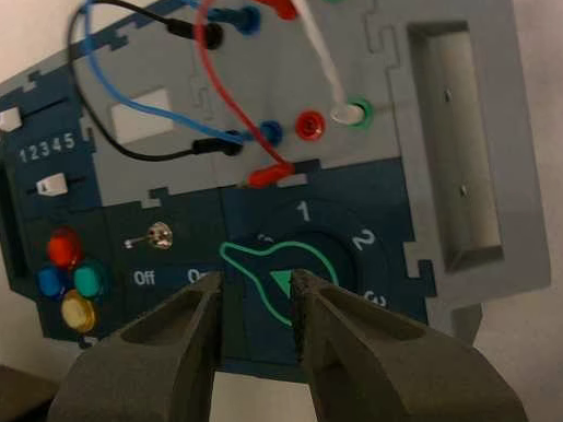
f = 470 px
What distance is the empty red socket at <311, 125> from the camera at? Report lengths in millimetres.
222 mm
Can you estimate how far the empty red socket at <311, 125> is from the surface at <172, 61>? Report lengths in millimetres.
92 mm
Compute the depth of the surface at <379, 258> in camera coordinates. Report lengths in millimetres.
217 mm
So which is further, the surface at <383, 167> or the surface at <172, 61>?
the surface at <172, 61>
